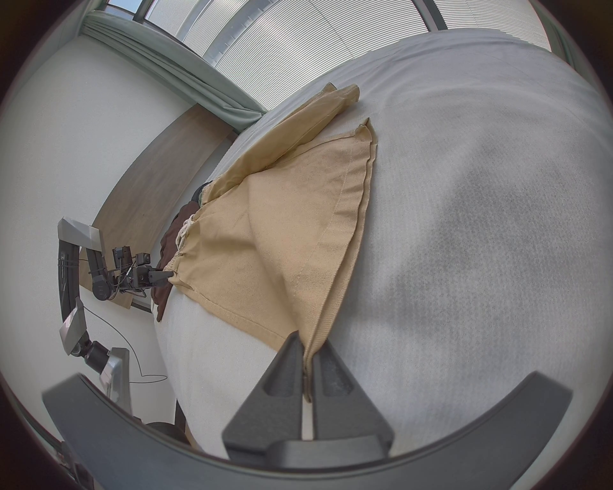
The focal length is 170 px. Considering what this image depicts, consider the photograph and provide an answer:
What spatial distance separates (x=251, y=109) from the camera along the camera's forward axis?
1003mm

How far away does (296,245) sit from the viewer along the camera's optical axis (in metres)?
0.12

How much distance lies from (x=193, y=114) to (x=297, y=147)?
140.4cm

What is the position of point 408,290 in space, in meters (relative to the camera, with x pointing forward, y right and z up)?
(0.071, 0.049, -0.022)

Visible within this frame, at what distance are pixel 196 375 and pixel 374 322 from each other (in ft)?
0.72

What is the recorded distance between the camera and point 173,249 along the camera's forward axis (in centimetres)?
44.1

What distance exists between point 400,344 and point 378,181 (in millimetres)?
105

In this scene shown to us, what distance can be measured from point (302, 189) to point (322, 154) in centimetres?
4.9

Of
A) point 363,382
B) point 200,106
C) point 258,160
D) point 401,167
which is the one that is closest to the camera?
point 363,382

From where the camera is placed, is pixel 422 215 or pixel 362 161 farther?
pixel 362 161

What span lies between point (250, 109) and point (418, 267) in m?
1.47

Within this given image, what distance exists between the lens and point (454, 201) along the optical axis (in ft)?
0.23

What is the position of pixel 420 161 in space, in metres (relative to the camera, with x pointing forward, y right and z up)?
(0.094, 0.081, 0.059)

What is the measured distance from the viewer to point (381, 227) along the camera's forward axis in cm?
9.6

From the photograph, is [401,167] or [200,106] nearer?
[401,167]

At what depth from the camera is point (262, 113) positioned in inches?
40.97

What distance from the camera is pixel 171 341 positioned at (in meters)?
0.25

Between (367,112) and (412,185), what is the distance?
0.15 metres

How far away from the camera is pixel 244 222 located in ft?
0.64

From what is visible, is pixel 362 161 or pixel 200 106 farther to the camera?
pixel 200 106

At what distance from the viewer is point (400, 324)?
66 mm

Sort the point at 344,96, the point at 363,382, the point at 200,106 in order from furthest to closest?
1. the point at 200,106
2. the point at 344,96
3. the point at 363,382

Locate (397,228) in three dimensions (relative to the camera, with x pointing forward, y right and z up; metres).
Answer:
(0.088, 0.053, 0.010)
